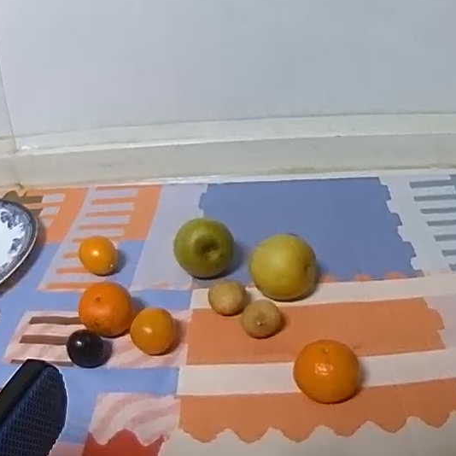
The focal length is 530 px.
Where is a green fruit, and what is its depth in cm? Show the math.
Pixel: (201, 244)
Opposite edges: (173, 241), (233, 255)
Span in pixels = sqrt((233 - 173)**2 + (255 - 241)**2) = 62 px
True span ~ 4.9 cm
Distance = focal length * true span / span in pixels = 530 * 4.9 / 62 = 41.9 cm
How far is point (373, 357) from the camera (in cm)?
33.9
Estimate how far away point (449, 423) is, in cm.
28.6
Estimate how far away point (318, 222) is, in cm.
49.4
